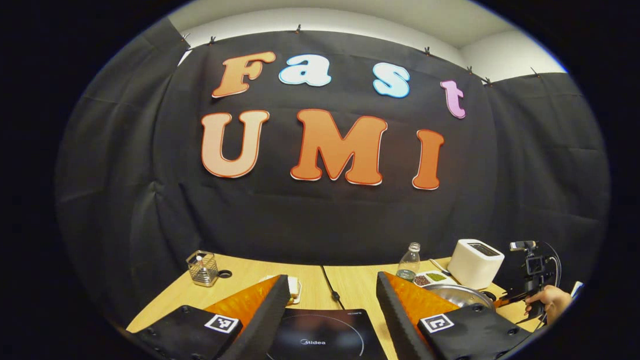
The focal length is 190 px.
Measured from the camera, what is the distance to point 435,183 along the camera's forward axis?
681mm

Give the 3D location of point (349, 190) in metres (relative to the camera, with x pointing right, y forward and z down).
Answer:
(0.110, 0.698, 0.046)

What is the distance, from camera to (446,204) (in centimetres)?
67.2

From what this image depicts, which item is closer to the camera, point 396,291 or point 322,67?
point 396,291

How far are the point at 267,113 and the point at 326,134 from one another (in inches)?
10.44

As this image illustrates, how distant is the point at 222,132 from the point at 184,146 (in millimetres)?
235

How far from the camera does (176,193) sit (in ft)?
2.235

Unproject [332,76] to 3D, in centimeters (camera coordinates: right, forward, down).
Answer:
(4.8, 71.0, -52.4)

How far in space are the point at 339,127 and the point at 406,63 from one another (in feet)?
1.958

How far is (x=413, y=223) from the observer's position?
68.3cm

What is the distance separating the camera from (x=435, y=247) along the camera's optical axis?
67.2 cm

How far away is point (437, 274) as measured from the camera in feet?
1.614

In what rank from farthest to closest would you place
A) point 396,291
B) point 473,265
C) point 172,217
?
point 172,217
point 473,265
point 396,291

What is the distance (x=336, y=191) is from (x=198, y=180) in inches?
23.91

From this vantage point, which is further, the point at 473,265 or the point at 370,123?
the point at 370,123

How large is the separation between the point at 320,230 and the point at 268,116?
1.829ft

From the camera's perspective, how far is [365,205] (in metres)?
0.696

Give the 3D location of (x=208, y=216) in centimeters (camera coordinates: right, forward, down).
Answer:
(-49.7, 70.8, 17.5)

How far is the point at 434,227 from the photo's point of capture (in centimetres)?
67.5

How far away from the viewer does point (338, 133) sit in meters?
0.698

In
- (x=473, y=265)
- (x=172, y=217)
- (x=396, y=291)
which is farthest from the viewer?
(x=172, y=217)

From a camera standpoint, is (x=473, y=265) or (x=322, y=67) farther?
(x=322, y=67)

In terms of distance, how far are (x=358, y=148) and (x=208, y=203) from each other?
2.224 feet
